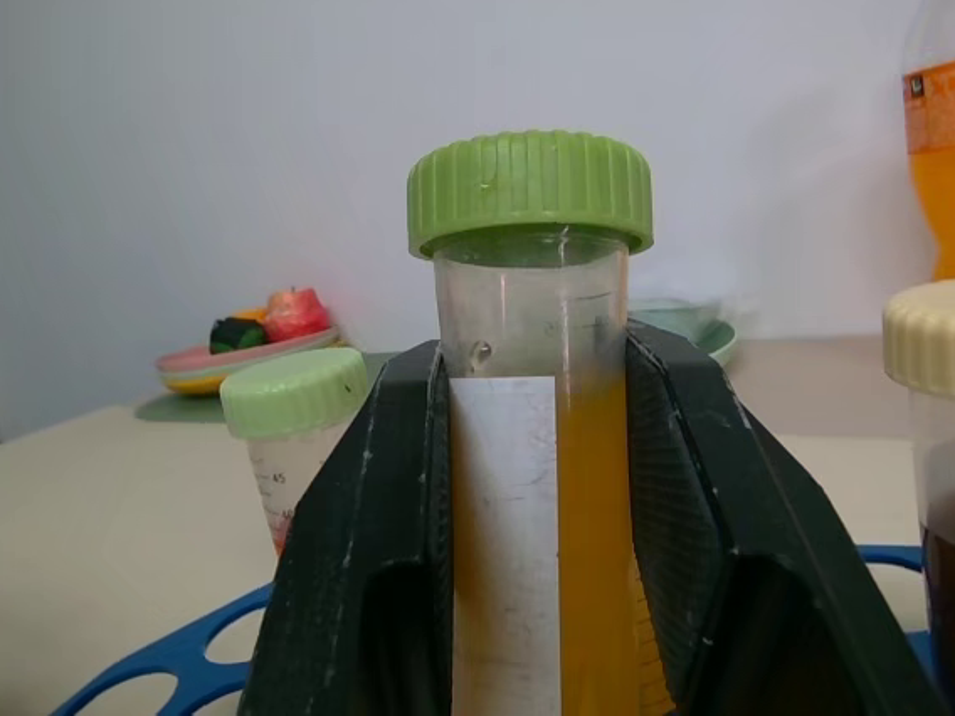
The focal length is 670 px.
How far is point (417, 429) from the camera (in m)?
0.072
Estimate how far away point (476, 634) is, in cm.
8.2
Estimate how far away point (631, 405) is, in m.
0.086
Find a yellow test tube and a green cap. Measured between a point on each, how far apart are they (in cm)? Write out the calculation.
Yellow test tube: at (584, 463), depth ≈ 8.2 cm
Green cap: at (528, 192), depth ≈ 7.7 cm
Gap in the image plane ≈ 3.3 cm
Depth gap = 8.2 - 7.7 = 0.5 cm
Total distance = √(gap in the image plane² + depth gap²) = √(3.3² + 0.5²) = 3.3 cm
